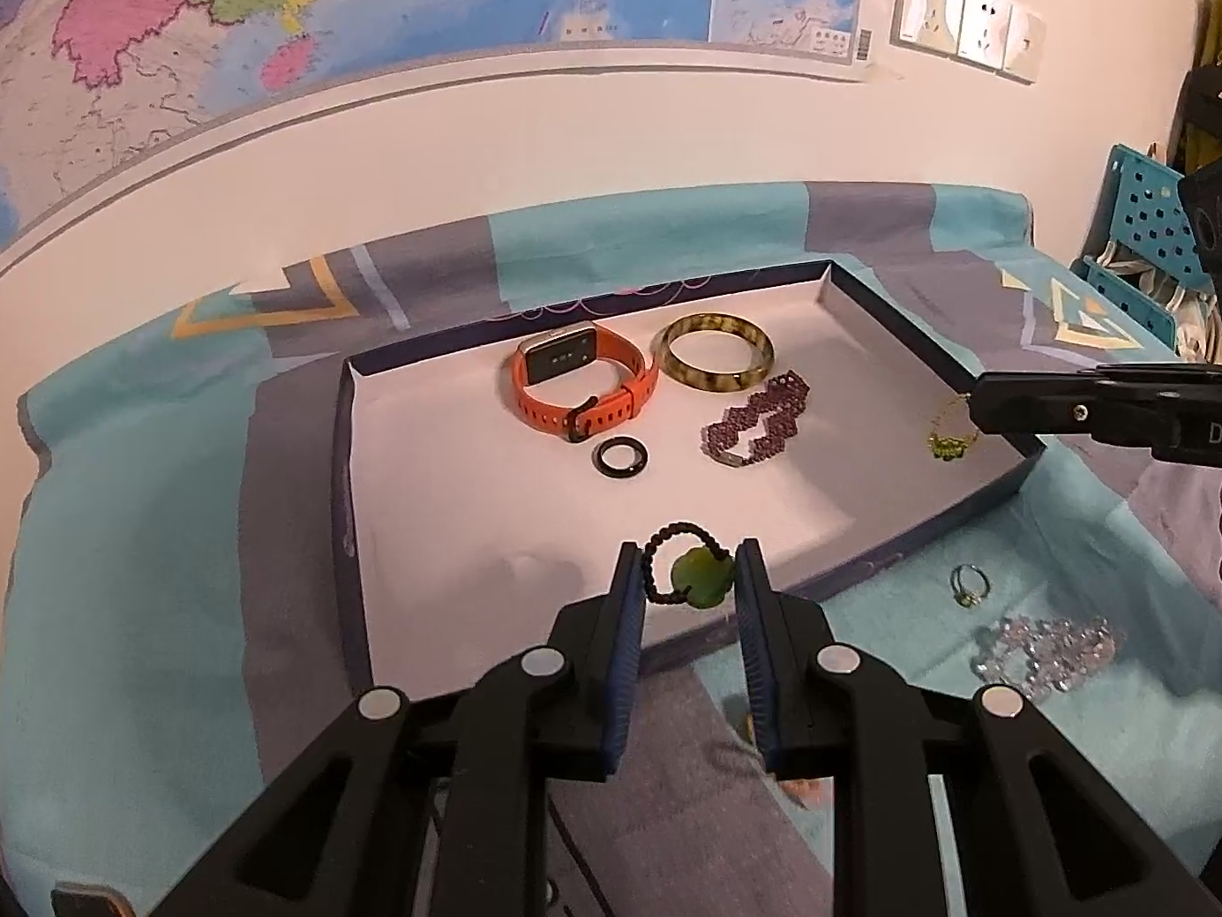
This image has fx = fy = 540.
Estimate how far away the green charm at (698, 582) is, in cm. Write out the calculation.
Actual span ≈ 1.4 cm
Edge pixels: (690, 604), (711, 553)
Span in pixels = √((711 - 690)² + (604 - 553)²) = 55 px
Depth = focal length · actual span / span in pixels = 540 · 1.4 / 55 = 13.7 cm
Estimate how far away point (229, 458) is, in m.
0.215
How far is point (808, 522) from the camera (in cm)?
22.1
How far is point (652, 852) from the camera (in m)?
0.125
